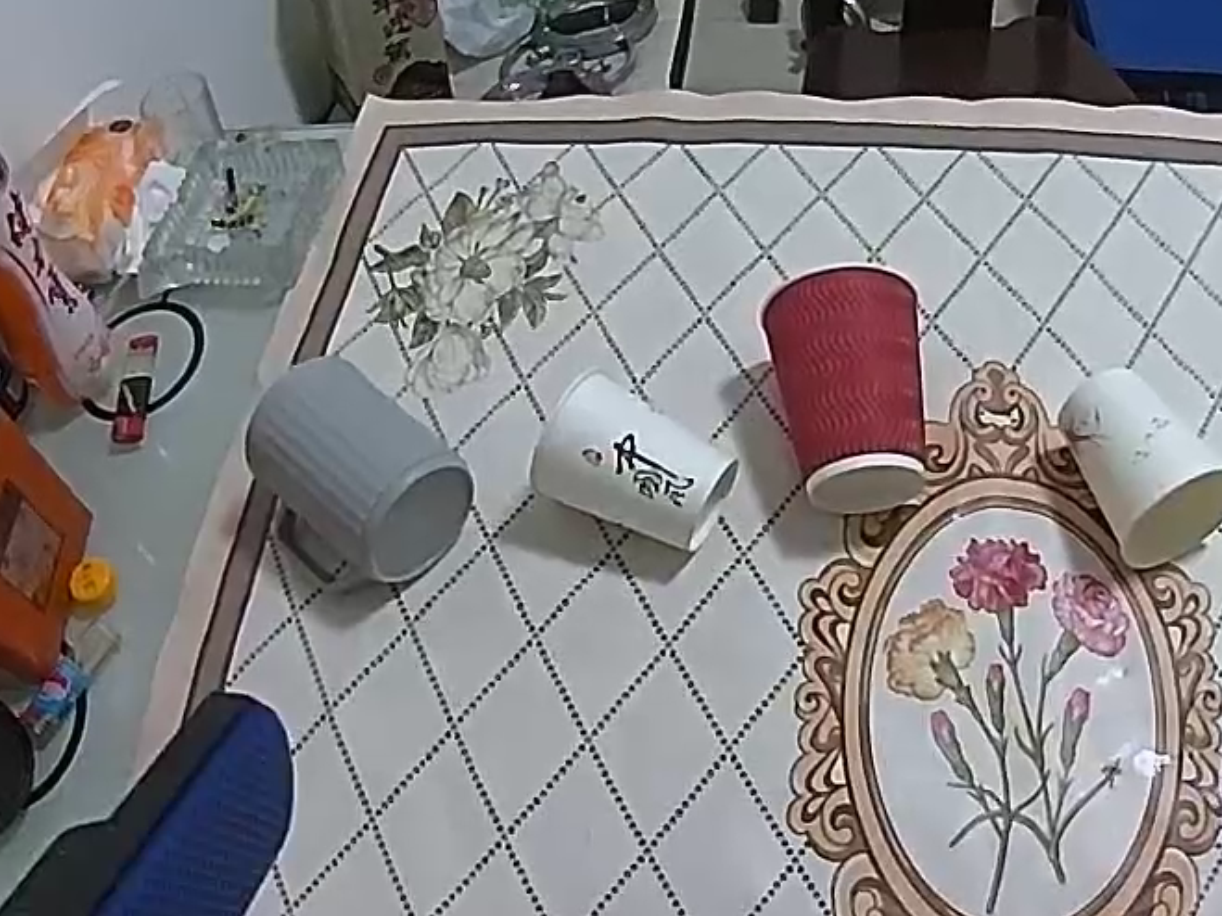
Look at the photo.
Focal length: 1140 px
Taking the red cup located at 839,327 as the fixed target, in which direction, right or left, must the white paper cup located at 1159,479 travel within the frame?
left
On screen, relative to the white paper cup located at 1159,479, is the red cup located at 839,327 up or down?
up
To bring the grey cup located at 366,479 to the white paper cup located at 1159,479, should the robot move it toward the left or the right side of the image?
right
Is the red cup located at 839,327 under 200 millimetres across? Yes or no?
Yes
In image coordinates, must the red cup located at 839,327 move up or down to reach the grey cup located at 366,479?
down
